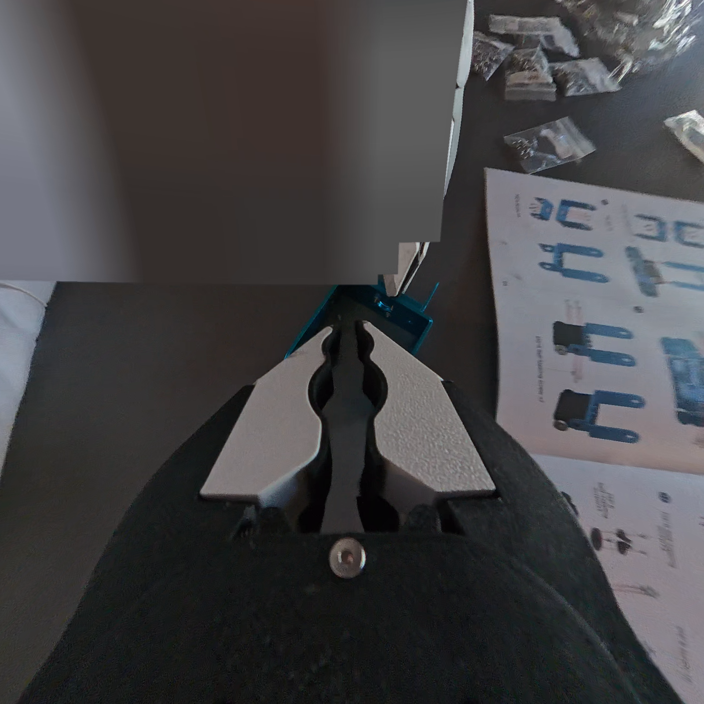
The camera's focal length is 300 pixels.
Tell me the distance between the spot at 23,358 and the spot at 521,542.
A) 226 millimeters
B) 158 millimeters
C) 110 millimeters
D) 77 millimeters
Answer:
A
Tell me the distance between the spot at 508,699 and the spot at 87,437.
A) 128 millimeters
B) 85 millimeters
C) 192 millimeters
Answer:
C
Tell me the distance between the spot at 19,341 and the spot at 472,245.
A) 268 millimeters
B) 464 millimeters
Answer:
A
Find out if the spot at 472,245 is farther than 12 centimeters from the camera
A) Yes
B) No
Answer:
A
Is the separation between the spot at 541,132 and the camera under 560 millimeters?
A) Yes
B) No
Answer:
A
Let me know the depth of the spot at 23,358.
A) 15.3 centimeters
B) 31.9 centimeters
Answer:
A
